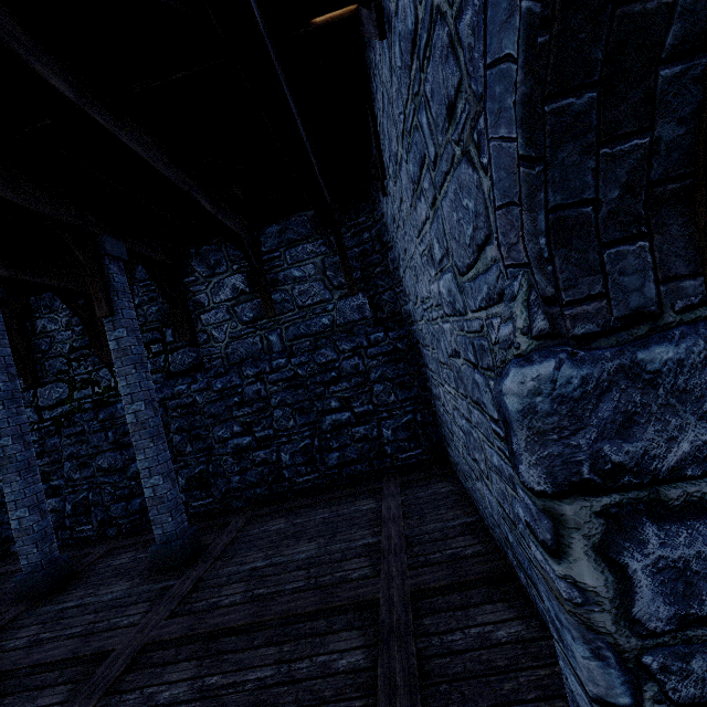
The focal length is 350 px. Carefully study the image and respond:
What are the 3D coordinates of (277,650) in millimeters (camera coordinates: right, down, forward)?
(-710, 2783, 3316)

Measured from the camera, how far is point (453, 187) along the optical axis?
88.3 inches

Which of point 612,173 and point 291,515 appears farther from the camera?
point 291,515

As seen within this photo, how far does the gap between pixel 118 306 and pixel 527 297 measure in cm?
630

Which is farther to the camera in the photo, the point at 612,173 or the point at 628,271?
the point at 628,271

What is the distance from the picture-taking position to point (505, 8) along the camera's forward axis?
1.03 metres

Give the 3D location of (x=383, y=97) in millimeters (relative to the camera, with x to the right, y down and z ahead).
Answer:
(329, -2771, 3830)

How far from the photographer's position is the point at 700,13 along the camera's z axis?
38.9 inches

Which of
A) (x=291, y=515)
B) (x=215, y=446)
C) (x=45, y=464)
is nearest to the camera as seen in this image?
(x=291, y=515)

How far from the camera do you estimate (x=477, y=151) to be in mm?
1720

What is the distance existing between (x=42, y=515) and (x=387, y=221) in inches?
321

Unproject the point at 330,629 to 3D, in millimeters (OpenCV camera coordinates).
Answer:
(-218, 2656, 3406)

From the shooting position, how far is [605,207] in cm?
123

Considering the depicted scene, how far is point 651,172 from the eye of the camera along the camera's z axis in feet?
3.88

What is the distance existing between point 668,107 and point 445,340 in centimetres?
293

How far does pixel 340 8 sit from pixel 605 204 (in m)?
3.99

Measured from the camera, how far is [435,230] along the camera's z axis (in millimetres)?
3037

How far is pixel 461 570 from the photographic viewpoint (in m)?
3.71

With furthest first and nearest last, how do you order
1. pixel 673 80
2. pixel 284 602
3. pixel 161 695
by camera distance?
pixel 284 602
pixel 161 695
pixel 673 80

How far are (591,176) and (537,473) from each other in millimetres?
1086

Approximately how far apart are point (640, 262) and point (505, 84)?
77cm

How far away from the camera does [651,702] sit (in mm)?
1280
